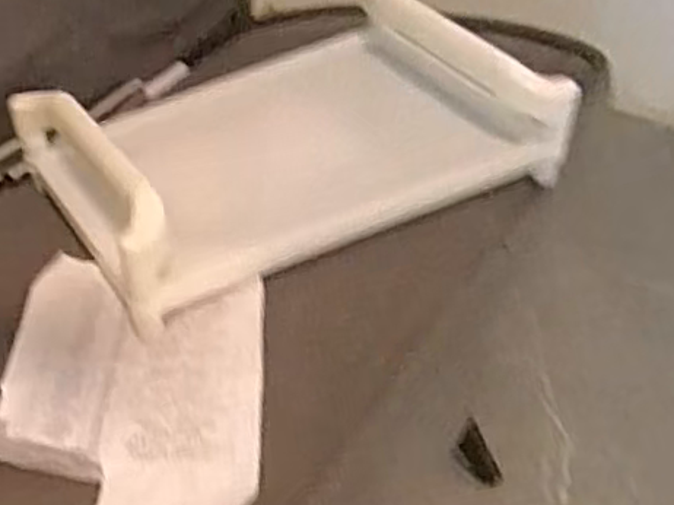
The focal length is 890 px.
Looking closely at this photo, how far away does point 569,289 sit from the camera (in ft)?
3.990

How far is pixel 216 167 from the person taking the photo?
0.922 m

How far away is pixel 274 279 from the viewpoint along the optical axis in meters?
0.765

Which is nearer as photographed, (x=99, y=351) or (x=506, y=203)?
(x=99, y=351)

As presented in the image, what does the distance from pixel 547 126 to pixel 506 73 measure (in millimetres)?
76

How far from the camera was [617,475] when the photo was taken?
3.455ft

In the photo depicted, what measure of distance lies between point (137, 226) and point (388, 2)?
1.498 ft

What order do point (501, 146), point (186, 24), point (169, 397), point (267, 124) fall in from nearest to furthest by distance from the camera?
1. point (169, 397)
2. point (501, 146)
3. point (267, 124)
4. point (186, 24)

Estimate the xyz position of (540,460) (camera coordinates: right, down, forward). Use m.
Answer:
(0.224, 0.234, 1.031)

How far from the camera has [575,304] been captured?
120.1cm

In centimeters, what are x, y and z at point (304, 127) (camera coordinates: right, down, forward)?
(-3.7, -13.2, 96.2)

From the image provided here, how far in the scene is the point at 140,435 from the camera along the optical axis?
635mm

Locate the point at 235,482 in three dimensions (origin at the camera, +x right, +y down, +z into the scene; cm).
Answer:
(-6.8, 15.5, 59.0)

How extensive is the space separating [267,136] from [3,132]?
0.928 ft

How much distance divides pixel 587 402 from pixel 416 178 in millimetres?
436

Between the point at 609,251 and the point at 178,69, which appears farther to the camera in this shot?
the point at 609,251

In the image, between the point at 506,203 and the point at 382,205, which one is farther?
the point at 506,203

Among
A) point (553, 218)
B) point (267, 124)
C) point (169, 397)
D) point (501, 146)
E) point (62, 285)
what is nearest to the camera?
point (169, 397)

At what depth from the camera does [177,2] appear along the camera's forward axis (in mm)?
1096

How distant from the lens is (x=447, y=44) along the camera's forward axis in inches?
37.25

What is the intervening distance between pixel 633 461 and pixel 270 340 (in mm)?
542

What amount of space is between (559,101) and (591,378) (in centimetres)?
42.6

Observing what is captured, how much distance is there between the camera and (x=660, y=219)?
4.486ft
